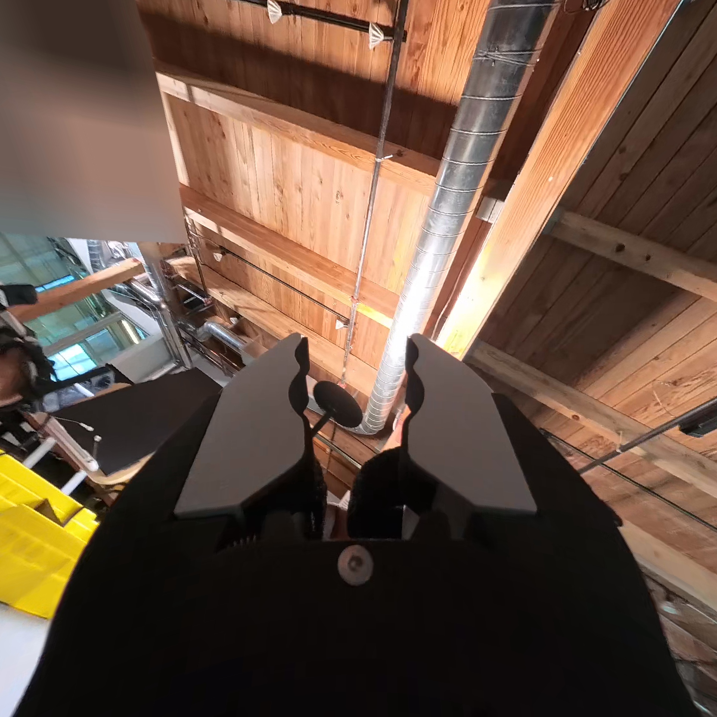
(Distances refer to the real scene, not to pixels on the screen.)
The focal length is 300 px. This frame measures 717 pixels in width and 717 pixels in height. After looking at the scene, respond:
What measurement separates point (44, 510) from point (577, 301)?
114.26 inches

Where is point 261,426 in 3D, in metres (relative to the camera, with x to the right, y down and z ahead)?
(-0.026, 0.018, 0.081)

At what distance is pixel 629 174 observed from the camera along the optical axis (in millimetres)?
1736

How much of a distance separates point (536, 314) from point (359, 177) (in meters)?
1.925

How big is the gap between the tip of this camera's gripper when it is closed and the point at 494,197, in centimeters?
213.7

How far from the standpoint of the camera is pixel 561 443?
3105 millimetres

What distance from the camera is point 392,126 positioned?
7.461ft

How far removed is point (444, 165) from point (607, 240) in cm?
107.7

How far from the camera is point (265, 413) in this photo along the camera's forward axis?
8.5cm

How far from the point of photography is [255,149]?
10.195ft

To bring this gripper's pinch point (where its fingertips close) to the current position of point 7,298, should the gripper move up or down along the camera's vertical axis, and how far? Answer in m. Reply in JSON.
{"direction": "up", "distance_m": 0.121}

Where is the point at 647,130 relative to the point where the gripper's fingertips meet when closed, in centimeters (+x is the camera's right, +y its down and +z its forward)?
(154.4, -120.7, 146.2)

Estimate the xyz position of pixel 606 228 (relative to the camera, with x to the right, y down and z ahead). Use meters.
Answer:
(1.521, -0.795, 1.843)

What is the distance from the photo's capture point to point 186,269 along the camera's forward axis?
15.999 ft

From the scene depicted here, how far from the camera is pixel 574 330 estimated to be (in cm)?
239.3

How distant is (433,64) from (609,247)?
1596mm

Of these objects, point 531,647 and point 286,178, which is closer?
point 531,647

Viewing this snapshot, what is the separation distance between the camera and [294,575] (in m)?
0.048

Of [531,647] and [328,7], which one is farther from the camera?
[328,7]

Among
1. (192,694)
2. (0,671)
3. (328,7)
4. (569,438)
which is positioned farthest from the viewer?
(569,438)

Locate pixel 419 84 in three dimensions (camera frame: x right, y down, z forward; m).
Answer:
(0.412, -1.851, 2.030)

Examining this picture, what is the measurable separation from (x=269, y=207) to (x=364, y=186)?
1366 mm

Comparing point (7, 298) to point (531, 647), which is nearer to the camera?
point (531, 647)

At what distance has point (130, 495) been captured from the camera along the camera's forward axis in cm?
6.4

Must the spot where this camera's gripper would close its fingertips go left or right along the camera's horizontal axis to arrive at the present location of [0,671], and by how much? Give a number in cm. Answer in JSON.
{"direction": "left", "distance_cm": 41.2}

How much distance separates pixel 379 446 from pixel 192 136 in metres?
4.696

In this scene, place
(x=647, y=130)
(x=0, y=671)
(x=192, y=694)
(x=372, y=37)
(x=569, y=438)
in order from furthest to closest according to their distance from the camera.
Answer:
(x=569, y=438) > (x=372, y=37) > (x=647, y=130) > (x=0, y=671) > (x=192, y=694)
